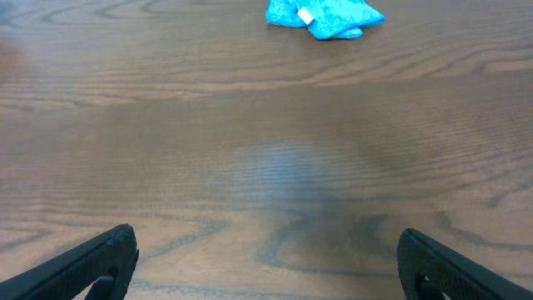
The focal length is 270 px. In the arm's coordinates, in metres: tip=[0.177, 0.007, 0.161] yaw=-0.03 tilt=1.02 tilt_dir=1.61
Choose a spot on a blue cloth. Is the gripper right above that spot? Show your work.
Blue cloth: at (341, 16)
Spot straight below the gripper: (286, 295)
Offset right in the picture ≈ 0.095 m
Offset up in the picture ≈ 0.351 m
Picture right, in the arm's axes = (cos(yaw), sin(yaw)) = (cos(-0.03), sin(-0.03)) = (1.000, -0.030)
Picture up, in the arm's axes = (-sin(yaw), cos(yaw)) = (0.030, 1.000)
Move = offset right × picture right + offset up × picture up = 0.095 × (1.000, -0.030) + 0.351 × (0.030, 1.000) = (0.106, 0.348) m
Target = tip + move = (0.177, 0.007) + (0.106, 0.348) = (0.283, 0.355) m
Length of the move = √(0.106² + 0.348²) = 0.364 m
Lined up (within 0.02 m)? 0.364 ≥ 0.02, so no
